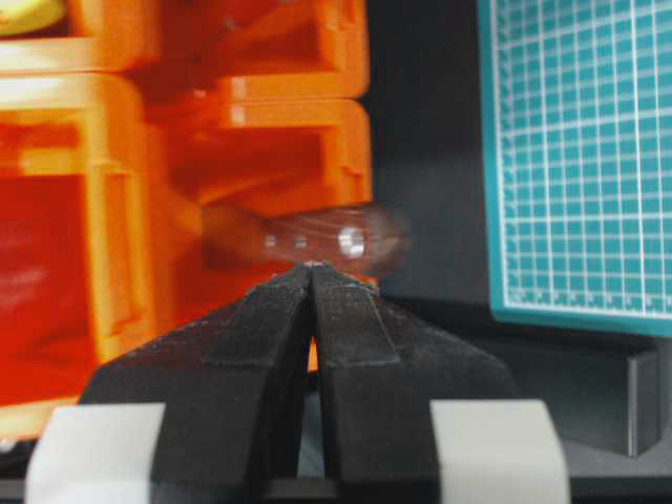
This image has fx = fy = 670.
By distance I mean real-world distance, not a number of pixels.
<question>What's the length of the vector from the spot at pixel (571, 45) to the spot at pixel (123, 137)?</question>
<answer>They're about 25.7cm apart.</answer>
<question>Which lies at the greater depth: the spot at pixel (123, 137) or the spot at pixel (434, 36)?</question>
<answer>The farther one is the spot at pixel (434, 36).</answer>
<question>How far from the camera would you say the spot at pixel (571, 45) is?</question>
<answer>Estimated at 36.1cm.</answer>
